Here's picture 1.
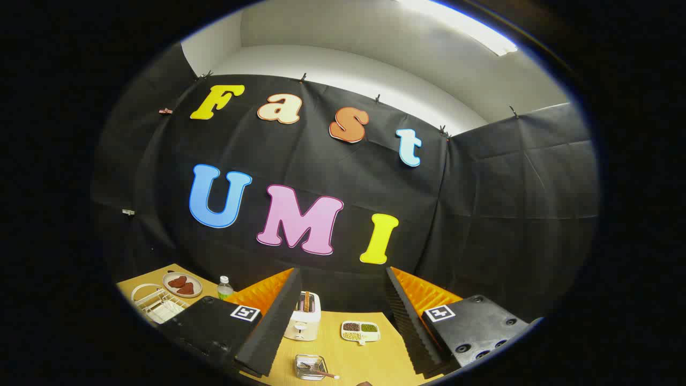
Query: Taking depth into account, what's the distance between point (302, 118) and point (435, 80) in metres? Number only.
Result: 1.501
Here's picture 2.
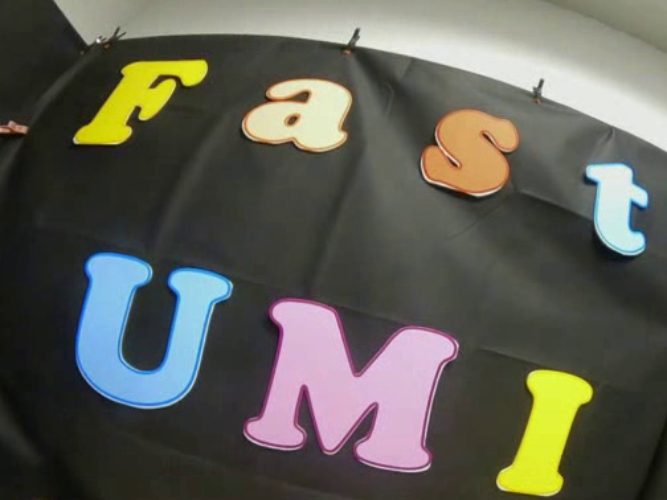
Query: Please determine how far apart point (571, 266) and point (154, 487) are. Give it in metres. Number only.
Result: 1.007
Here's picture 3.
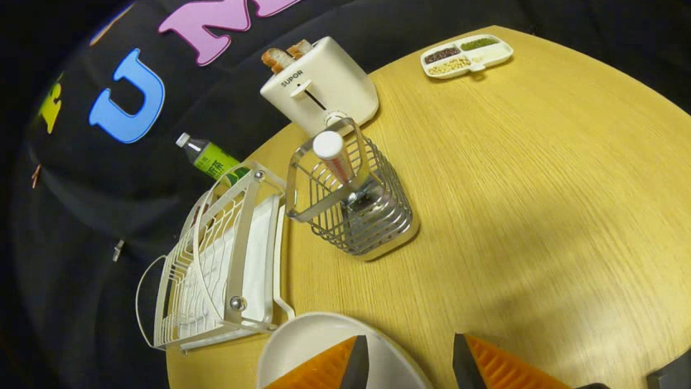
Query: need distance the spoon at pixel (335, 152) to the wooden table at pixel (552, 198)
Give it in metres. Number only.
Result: 0.162
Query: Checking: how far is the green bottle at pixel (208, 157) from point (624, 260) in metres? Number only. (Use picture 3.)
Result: 0.617
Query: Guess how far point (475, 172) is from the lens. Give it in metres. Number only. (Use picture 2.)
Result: 0.888
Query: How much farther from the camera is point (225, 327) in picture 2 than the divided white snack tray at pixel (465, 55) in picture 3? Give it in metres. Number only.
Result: 0.426
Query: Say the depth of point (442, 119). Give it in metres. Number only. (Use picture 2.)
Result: 0.934
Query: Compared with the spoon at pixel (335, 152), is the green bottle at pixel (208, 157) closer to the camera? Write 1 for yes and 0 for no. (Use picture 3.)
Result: 0
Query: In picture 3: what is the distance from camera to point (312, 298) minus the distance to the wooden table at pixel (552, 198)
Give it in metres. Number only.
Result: 0.099
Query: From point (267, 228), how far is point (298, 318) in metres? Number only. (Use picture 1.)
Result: 0.466
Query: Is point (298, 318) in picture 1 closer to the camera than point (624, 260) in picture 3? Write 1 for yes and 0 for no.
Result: 0
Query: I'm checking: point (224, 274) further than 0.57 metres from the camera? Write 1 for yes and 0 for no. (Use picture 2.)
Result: 1
